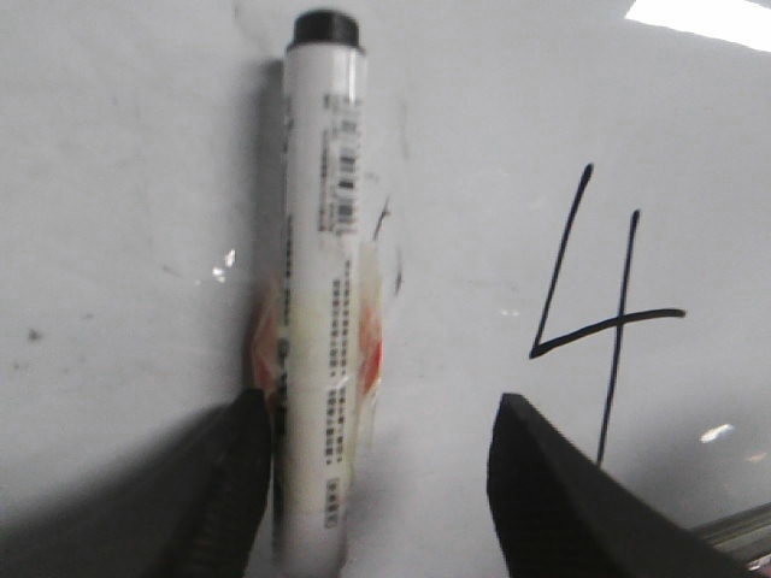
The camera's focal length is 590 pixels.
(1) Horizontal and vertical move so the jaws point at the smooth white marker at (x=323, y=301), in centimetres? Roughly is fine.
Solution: 1cm to the left, 3cm up
